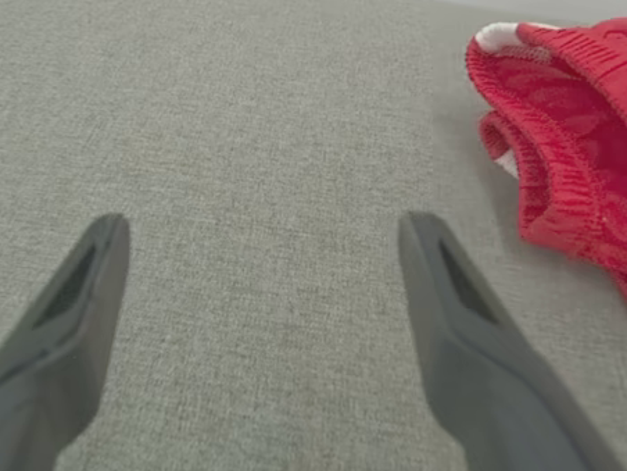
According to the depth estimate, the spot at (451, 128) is 28.5 centimeters from the camera.
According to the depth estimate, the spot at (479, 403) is 7.9 centimeters from the camera.
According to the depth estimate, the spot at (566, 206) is 21.5 centimeters from the camera.
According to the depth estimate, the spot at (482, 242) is 23.4 centimeters from the camera.
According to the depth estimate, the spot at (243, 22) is 34.3 centimeters from the camera.
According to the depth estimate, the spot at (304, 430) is 17.9 centimeters from the camera.
